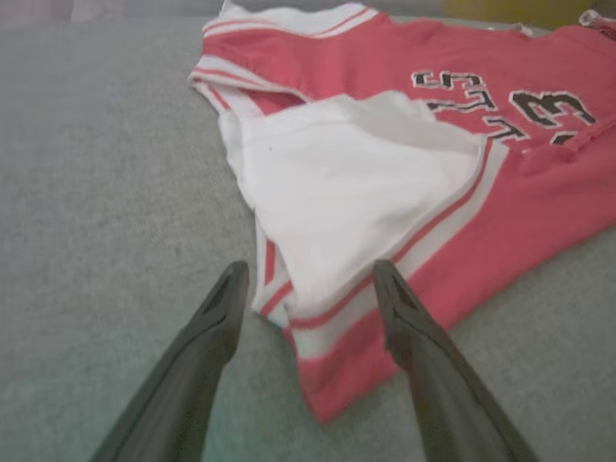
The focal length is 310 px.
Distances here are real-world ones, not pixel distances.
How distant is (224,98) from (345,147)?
0.079 meters

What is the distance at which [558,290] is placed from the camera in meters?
0.141

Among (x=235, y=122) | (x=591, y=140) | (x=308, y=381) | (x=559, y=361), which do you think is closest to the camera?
(x=308, y=381)

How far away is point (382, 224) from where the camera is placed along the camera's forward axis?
0.129 meters

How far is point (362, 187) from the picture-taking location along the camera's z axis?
0.473 ft

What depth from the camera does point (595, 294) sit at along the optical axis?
0.471 ft

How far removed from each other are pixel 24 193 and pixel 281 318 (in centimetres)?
12.0

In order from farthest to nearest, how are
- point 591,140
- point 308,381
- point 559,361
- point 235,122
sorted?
point 591,140 > point 235,122 > point 559,361 > point 308,381

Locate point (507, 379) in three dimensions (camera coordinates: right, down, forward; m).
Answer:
(0.077, 0.057, 0.115)

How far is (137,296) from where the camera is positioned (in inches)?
4.35

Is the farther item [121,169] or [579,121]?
[579,121]

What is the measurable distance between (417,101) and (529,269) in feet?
0.407

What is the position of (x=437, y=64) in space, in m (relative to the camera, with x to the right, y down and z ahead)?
(0.103, -0.132, 0.250)

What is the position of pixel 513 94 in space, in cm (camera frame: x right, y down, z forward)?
(15.7, -10.4, 23.8)

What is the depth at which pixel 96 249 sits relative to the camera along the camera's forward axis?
118 mm

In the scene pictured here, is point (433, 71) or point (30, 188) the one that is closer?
point (30, 188)

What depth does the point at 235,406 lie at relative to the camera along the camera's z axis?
0.317 ft

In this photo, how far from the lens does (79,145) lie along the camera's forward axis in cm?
14.8

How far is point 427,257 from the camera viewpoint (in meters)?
0.132

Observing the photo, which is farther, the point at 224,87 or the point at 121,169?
the point at 224,87

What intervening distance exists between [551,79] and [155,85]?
0.316m

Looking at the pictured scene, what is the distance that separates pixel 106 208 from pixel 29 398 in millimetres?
72

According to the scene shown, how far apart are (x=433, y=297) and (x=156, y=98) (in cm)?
17.6
